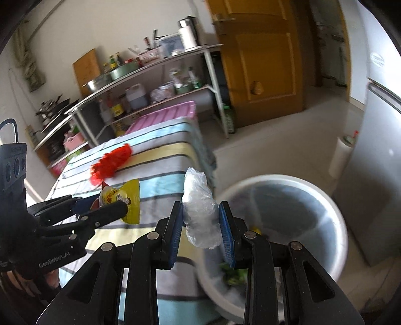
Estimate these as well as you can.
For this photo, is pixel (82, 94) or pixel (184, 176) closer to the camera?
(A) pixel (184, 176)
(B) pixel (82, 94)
A
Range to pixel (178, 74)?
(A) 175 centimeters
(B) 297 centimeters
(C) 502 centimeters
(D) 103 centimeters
D
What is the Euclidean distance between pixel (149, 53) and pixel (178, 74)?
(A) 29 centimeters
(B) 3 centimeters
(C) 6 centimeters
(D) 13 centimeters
A
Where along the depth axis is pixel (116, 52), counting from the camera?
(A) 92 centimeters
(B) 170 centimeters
A
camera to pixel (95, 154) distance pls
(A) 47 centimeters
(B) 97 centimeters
A
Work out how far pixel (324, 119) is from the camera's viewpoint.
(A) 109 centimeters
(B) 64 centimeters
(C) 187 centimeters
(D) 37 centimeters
A
